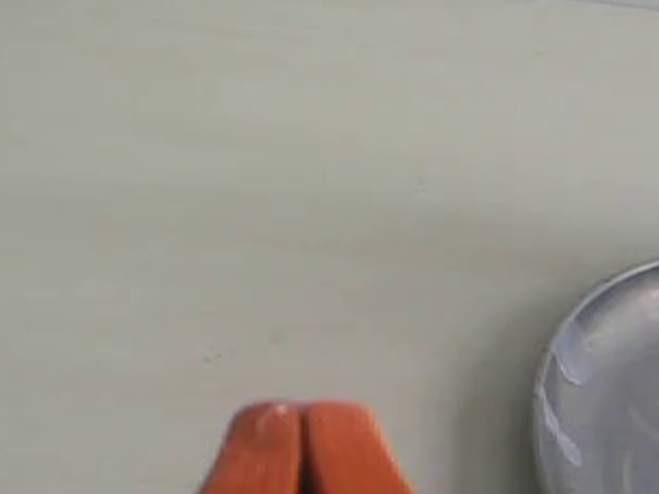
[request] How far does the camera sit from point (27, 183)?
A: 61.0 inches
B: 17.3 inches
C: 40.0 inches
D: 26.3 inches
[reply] B
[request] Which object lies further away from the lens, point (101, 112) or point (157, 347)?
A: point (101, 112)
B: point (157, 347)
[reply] A
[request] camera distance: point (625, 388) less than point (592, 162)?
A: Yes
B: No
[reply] A
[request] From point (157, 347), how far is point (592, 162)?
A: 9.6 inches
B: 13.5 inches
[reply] A
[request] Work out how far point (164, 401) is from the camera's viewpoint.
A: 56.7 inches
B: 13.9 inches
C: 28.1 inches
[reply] B
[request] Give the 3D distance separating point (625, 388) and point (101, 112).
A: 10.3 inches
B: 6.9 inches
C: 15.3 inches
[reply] A
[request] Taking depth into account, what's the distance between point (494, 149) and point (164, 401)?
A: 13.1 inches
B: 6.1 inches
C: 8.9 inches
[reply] C
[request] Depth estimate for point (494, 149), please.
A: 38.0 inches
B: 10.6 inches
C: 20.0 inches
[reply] C
